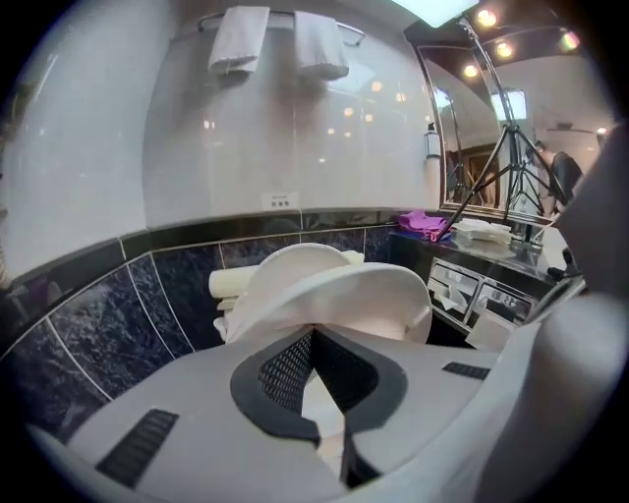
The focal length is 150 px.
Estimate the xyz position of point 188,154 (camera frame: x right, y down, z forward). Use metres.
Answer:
(-0.328, -0.251, 0.285)

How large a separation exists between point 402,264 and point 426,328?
0.408m

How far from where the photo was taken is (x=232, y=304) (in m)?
0.317

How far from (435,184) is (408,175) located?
21.8cm

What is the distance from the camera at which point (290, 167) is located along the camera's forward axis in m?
0.377

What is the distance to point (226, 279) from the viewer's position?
337 millimetres

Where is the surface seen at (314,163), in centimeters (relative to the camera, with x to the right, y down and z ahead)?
(0.8, -24.7, 39.3)

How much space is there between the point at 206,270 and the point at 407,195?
2.489ft

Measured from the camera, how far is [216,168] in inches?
12.64

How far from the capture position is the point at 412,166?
49.3cm

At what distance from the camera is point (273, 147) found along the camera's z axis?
0.349m

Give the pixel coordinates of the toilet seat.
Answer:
(344, 291)

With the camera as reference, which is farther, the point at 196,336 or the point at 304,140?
the point at 196,336

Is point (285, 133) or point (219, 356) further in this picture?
point (285, 133)

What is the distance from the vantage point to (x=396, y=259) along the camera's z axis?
53.1cm

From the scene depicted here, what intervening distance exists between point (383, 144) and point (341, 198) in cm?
27.0

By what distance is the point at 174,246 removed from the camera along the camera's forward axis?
0.332 m

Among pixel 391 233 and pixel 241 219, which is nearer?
pixel 241 219
